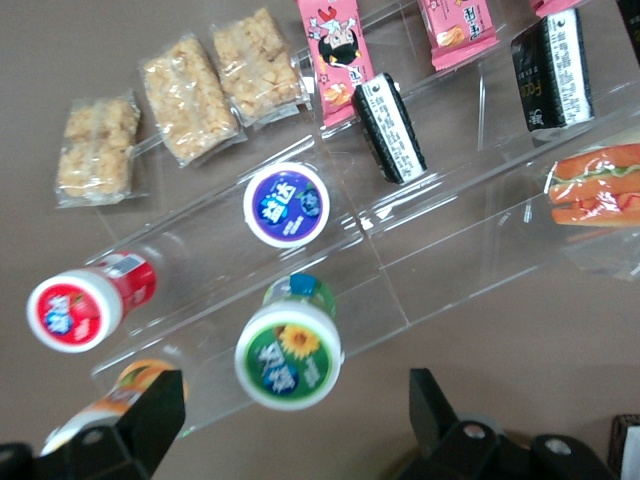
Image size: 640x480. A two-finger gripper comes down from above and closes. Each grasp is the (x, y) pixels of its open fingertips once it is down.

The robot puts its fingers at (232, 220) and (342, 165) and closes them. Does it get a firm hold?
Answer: Yes

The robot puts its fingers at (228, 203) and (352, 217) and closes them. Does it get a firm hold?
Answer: Yes

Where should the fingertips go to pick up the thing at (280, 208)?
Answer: [[235, 192], [347, 202]]

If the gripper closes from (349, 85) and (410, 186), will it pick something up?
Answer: Yes

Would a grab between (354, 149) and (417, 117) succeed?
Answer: Yes

